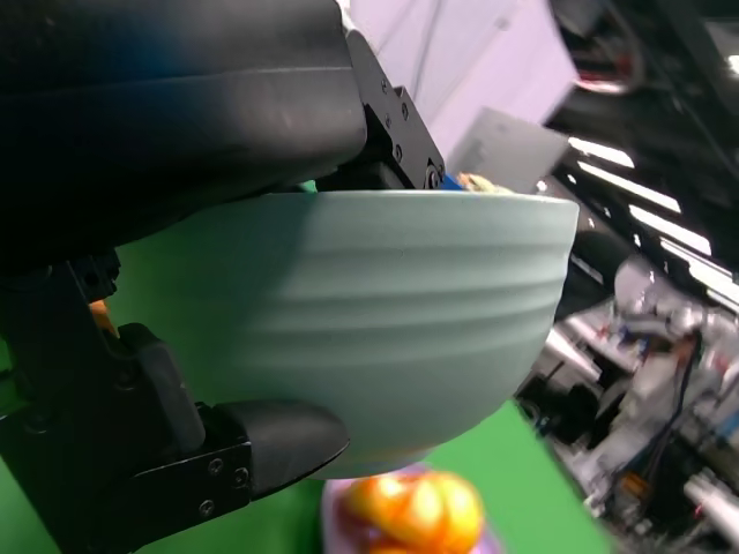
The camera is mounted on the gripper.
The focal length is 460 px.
> Please identify which of the point at (596, 495) and the point at (626, 165) is nearest the camera.
The point at (596, 495).
> Given the point at (154, 424) and the point at (557, 510), return the one closer to the camera.
The point at (154, 424).
> Guess how far the point at (687, 149) is from the lens. Use metres.
4.58 m.
> how far is the point at (577, 284) from the point at (687, 149) in real life
Use metres.
3.76 m.
> What's the camera depth reading for the point at (577, 284) (metres)?
1.95 m.
> Let me know the depth of the point at (268, 217). Use metres.
0.08 m.
> Estimate, in the real 3D scene, the distance from the point at (154, 424) to the point at (557, 510). Use metres.
0.66 m.
